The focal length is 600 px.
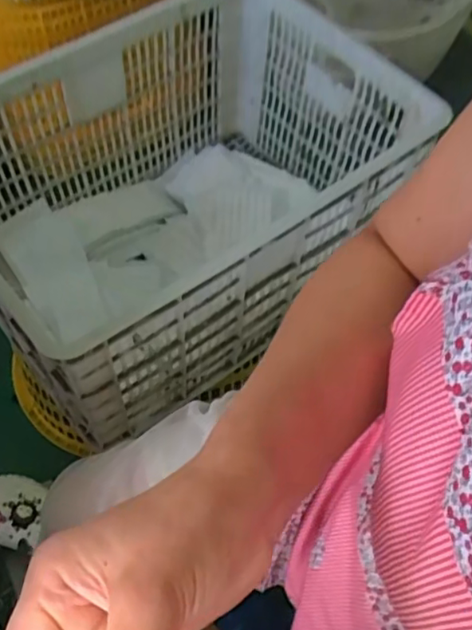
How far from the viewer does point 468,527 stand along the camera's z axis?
0.206 meters

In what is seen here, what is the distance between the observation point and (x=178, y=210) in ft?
3.432

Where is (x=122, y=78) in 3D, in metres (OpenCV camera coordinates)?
(-0.175, -0.360, 0.953)

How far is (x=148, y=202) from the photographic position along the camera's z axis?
3.646 ft

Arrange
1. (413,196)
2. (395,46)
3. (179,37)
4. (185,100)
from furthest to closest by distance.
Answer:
(395,46)
(185,100)
(179,37)
(413,196)

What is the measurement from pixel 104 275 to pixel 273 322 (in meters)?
0.278

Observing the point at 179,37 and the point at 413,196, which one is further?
the point at 179,37

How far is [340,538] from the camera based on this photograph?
1.410 feet

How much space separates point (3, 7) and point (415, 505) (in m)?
1.315

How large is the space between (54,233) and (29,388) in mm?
321

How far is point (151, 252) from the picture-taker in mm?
990

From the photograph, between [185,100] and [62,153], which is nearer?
[62,153]

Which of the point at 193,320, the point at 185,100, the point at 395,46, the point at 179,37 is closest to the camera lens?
the point at 193,320

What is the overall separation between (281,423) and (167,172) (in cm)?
91.6

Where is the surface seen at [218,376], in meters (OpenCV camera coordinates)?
(-0.027, 0.094, 0.903)

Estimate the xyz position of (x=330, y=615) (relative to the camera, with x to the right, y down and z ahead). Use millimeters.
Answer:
(70, 223, 433)

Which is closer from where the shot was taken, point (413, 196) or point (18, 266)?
point (413, 196)

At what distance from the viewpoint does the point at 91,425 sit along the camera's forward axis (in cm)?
76.9

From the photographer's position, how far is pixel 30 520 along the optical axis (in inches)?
36.83

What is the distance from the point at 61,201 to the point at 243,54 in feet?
1.364

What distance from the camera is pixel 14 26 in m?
1.277

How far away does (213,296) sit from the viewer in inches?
28.40

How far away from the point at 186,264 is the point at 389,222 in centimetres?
61.2
